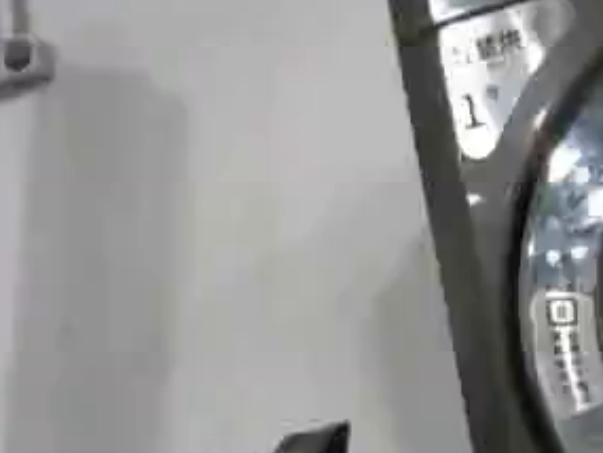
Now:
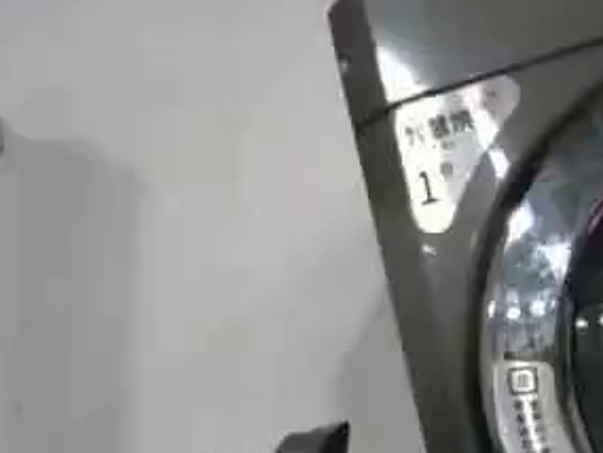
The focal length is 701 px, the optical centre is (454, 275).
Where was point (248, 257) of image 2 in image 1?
[290, 191]
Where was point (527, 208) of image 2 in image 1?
[574, 136]
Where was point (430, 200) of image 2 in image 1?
[474, 123]
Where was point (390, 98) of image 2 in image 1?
[436, 16]
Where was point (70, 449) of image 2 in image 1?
[115, 372]
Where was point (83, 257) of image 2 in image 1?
[129, 185]
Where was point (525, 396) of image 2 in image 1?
[564, 328]
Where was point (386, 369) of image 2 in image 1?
[422, 309]
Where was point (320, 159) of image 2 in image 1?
[364, 94]
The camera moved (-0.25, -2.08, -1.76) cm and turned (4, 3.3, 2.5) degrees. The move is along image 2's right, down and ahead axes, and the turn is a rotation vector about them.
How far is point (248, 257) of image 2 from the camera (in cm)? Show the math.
Same point in image 1: (290, 191)
Lens distortion: small
Without the rotation = (290, 191) rotated by (-4, -3.3, -2.5) degrees = (245, 248)
Disparity in y = 248 - 257 = -9 px, too small to triangulate
Depth by eye: about 152.4 cm
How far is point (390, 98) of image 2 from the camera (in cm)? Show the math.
Same point in image 1: (436, 16)
Lens distortion: small
Without the rotation = (436, 16) rotated by (-4, -3.3, -2.5) degrees = (386, 71)
Disparity in y = 71 - 98 = -27 px
Pixels from centre = 71 - 275 = -204 px
Depth = (focal length * move down - pixels from centre * move ahead) / disparity = (701 * (-2.08) - (-204) * (-1.76)) / (-27) = (-1458.08 - 359.04) / (-27) = -1817.12 / (-27) = 67.3 cm
